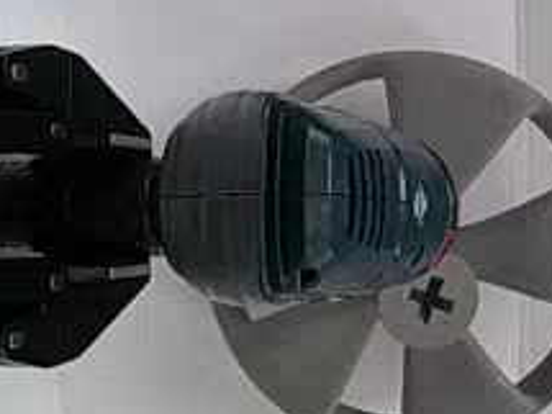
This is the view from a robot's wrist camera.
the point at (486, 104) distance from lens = 13.5 in
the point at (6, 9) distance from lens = 17.7 in
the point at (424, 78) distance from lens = 13.8 in
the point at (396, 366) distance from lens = 18.9 in
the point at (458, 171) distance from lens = 13.9 in
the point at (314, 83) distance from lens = 14.8 in
